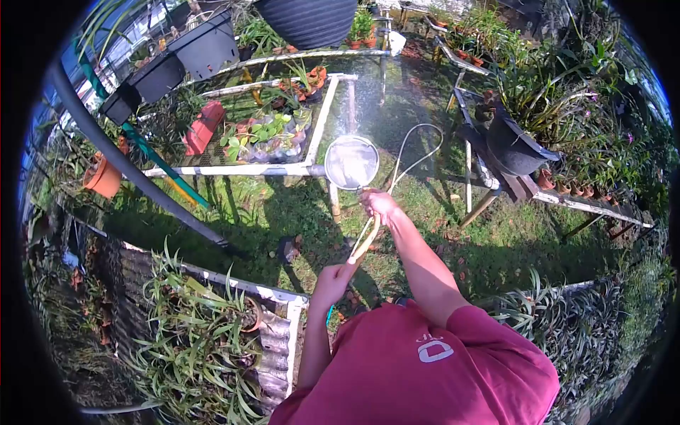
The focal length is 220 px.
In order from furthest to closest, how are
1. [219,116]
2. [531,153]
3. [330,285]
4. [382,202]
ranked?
[219,116] → [531,153] → [382,202] → [330,285]

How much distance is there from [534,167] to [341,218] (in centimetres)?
131.8

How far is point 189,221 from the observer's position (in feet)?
2.71

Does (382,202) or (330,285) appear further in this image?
(382,202)

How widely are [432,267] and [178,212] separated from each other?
1.00 m

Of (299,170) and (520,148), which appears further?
(299,170)

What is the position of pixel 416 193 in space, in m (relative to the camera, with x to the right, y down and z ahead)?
(0.510, -0.189, 1.681)

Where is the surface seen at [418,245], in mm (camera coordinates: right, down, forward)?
(147, 63, 467)

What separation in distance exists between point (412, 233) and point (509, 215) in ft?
5.48

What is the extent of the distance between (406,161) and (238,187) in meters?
1.51

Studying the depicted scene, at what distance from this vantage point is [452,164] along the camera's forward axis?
1778mm

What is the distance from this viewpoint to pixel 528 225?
153.5cm

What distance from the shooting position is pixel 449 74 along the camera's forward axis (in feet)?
7.76

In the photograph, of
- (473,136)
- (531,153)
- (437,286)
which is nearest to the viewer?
(437,286)

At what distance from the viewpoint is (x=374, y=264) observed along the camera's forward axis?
1.49 m

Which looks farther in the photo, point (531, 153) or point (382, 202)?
point (531, 153)

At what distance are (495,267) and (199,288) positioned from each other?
1852 mm

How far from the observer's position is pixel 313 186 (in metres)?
1.71

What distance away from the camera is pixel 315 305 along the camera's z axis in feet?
1.40

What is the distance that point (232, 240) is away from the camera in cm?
156.3

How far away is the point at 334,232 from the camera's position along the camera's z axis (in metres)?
1.58

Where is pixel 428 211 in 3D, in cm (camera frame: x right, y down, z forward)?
(59.1, -4.5, 163.0)

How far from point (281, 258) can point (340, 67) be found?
2.23 metres
